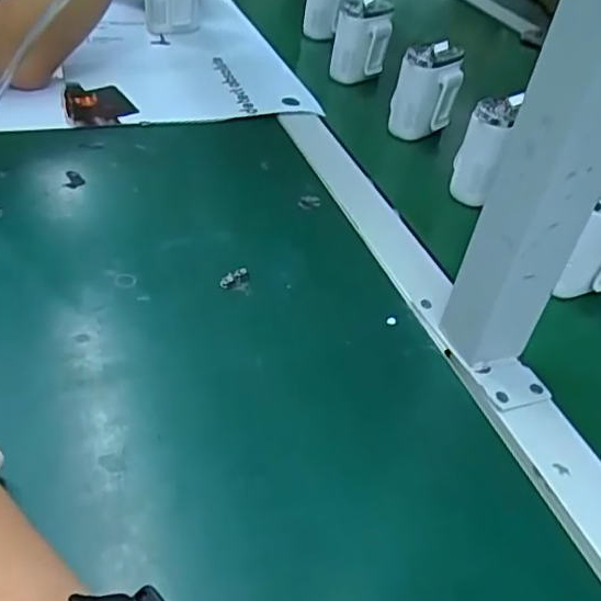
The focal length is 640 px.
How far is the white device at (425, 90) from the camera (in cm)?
61.8
